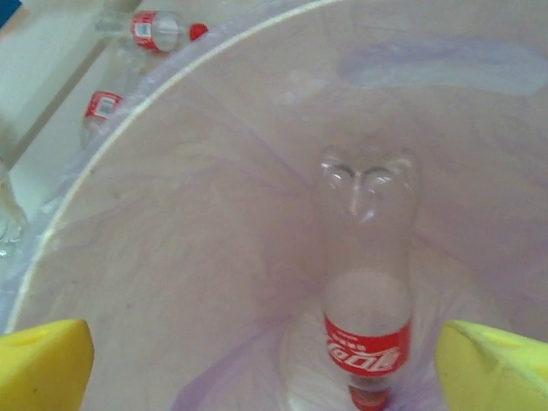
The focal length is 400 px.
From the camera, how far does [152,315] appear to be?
0.714 ft

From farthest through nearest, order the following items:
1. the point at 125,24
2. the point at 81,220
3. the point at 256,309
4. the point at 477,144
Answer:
1. the point at 125,24
2. the point at 256,309
3. the point at 477,144
4. the point at 81,220

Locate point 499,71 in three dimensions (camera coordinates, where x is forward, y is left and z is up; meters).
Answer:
(0.172, -0.097, 0.058)

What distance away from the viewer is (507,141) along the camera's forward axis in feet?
0.653

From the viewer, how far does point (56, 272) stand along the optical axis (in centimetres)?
16.0

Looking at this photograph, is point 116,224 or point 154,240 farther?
point 154,240

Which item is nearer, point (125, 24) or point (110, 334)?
point (110, 334)

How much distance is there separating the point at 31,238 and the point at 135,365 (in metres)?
0.089

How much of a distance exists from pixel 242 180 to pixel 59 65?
0.681m

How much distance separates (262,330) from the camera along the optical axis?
1.124ft

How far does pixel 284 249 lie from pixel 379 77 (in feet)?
0.536

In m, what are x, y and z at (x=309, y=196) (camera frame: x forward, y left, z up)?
(0.292, -0.026, 0.007)

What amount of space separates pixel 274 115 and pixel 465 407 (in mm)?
166

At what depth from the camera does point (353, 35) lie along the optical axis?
0.185m

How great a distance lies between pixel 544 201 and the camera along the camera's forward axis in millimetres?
212

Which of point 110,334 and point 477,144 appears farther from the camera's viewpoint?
point 477,144

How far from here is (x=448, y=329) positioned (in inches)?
3.58

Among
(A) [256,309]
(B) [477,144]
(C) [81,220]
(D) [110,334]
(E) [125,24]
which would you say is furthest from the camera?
(E) [125,24]

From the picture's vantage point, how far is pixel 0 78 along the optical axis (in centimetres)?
66.1

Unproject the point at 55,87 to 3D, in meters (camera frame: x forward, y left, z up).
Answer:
(0.746, 0.426, 0.230)

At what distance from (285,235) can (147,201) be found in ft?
0.461

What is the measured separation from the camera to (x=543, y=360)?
73 mm

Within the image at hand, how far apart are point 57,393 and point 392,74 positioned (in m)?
0.196
